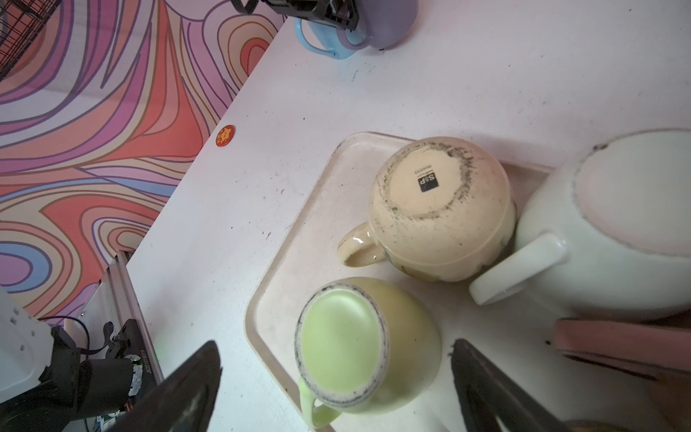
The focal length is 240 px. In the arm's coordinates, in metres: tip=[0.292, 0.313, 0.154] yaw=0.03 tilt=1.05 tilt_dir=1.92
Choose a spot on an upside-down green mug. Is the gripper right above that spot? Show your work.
Upside-down green mug: pixel (358, 337)
Spot straight below the gripper: (363, 352)
Error right in the image ~ -0.002 m
Error up in the image ~ 0.007 m
Image right, in the arm's axes = (cos(yaw), sin(yaw)) = (cos(0.03), sin(0.03)) = (1.000, 0.030)
Image up, in the arm's axes = (-sin(yaw), cos(yaw)) = (-0.030, 1.000)
Move = error right * image right + error up * image up = -0.002 * (1.000, 0.030) + 0.007 * (-0.030, 1.000) = (-0.002, 0.007) m
Target = tip + move = (0.292, 0.313) + (-0.002, 0.007) = (0.290, 0.320) m
Distance to move = sqrt((-0.002)**2 + 0.007**2) = 0.007 m
Lined up (within 0.02 m)? 0.007 < 0.02, so yes
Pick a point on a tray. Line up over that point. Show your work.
Tray: pixel (314, 261)
Spot straight below the gripper: (363, 352)
Error right in the image ~ -0.094 m
Error up in the image ~ 0.089 m
Image right, in the arm's axes = (cos(yaw), sin(yaw)) = (cos(0.03), sin(0.03)) = (1.000, 0.030)
Image up, in the arm's axes = (-sin(yaw), cos(yaw)) = (-0.030, 1.000)
Move = error right * image right + error up * image up = -0.094 * (1.000, 0.030) + 0.089 * (-0.030, 1.000) = (-0.097, 0.086) m
Target = tip + move = (0.292, 0.313) + (-0.097, 0.086) = (0.195, 0.399) m
Distance to move = sqrt((-0.097)**2 + 0.086**2) = 0.130 m
Lined up to begin with (within 0.02 m)? 0.130 >= 0.02, so no
